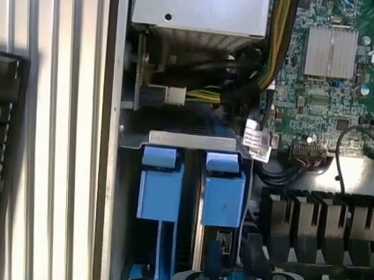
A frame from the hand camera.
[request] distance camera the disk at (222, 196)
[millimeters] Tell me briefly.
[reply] From the viewpoint of this photo, the disk at (222, 196) is 180 mm away.
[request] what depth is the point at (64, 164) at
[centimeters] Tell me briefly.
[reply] The camera is separated from the point at (64, 164) by 34.3 cm.
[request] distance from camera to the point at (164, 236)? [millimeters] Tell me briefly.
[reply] Relative to the camera, the point at (164, 236) sits at a depth of 217 mm.
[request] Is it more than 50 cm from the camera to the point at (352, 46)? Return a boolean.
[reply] False
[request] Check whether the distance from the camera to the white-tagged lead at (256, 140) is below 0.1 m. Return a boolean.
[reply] False
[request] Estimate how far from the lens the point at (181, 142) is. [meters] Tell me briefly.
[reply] In this image, the depth of the point at (181, 142) is roughly 0.176 m.
